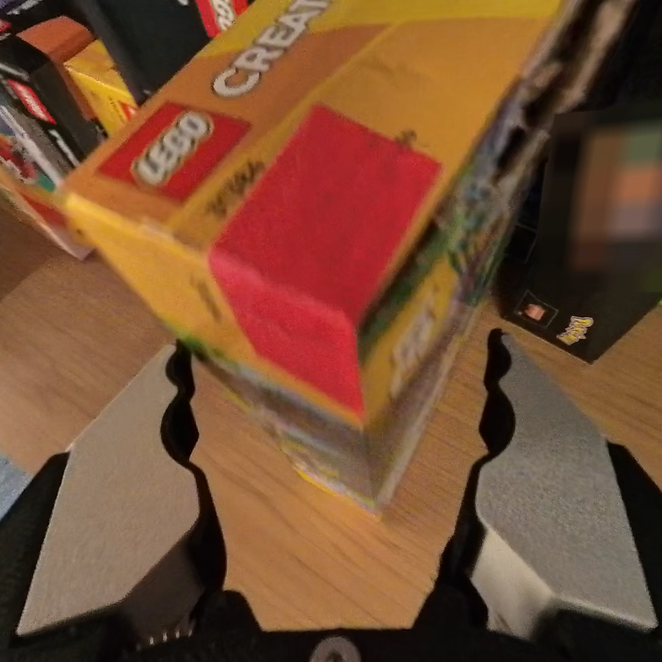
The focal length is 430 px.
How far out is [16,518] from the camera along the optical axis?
7.1 centimetres

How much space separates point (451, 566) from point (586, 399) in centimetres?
15.9

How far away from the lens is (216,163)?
76 millimetres

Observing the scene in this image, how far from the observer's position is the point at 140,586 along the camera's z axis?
6.0 cm

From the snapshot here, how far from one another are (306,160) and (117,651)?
7.8cm

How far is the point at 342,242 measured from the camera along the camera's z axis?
65 mm

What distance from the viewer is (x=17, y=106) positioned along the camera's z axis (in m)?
0.256

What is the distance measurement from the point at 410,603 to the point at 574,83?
0.276 m

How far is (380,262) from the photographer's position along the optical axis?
0.203 ft

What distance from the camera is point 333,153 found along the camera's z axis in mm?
74

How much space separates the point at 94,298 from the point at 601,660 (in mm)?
431

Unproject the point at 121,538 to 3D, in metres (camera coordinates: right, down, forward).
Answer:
(-0.034, 0.034, 0.067)

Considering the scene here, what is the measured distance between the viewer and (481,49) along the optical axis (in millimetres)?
86

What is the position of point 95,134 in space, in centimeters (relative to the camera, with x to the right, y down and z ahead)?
(-13.3, -11.0, 25.9)

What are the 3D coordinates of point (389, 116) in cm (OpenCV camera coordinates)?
(1.1, -3.7, 7.9)

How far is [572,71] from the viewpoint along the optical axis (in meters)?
0.116

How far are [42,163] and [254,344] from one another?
0.344 m
